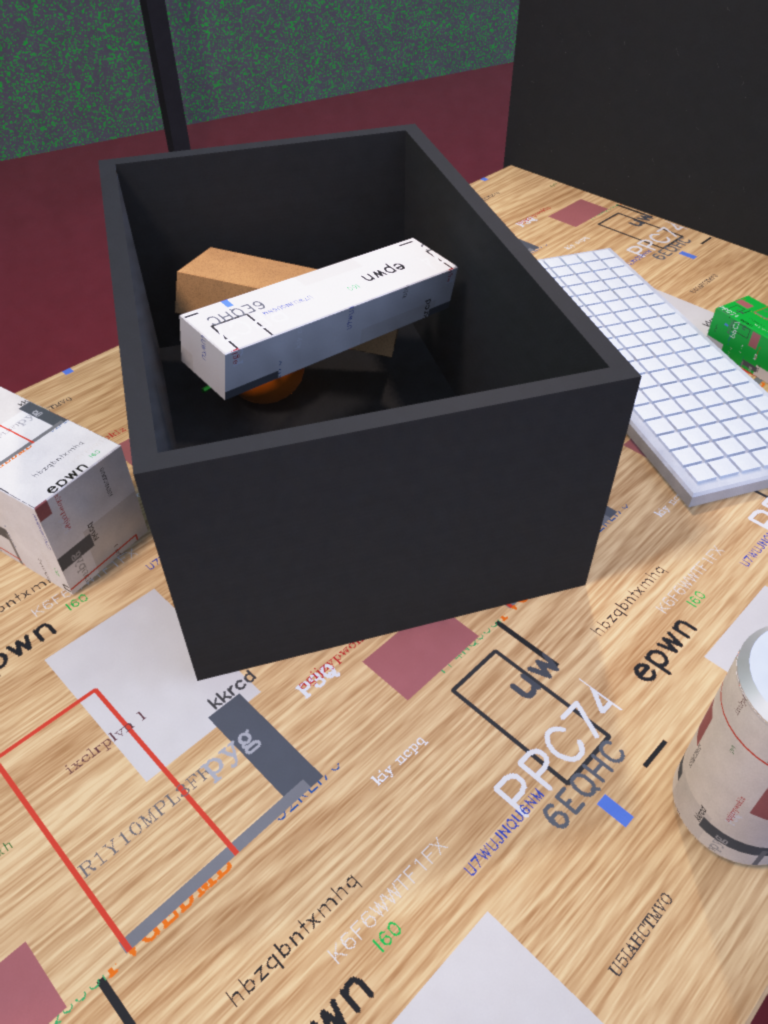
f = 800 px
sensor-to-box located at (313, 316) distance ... 51.1 centimeters
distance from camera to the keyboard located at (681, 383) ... 67.2 centimeters
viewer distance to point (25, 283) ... 226.7 centimeters
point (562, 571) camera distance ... 51.7 centimeters
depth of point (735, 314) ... 70.3 centimeters
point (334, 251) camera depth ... 71.9 centimeters
